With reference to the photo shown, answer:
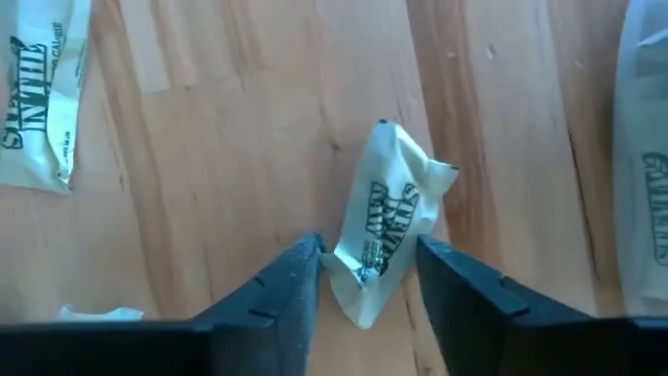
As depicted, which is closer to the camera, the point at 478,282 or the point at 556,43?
the point at 478,282

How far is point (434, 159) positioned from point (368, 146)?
0.023 meters

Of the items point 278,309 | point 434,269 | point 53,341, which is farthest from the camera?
point 434,269

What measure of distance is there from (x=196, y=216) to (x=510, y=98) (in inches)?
4.00

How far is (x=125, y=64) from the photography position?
0.100 m

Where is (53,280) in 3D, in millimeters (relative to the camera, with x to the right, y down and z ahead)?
(-88, 28, 104)

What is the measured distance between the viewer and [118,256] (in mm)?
104

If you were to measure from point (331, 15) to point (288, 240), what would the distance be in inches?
2.69

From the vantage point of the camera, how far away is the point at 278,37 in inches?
3.93

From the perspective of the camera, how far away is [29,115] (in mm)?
97

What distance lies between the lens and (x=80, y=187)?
10.2 cm

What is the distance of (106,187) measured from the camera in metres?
0.102

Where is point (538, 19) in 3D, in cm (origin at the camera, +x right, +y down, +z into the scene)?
(5.9, -5.1, 10.0)

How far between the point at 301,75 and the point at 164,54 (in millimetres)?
41

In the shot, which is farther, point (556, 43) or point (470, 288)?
point (556, 43)

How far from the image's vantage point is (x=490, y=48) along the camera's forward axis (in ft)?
0.330

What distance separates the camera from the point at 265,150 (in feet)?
0.335

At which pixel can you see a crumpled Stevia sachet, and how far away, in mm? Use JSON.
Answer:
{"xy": [388, 218], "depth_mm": 94}
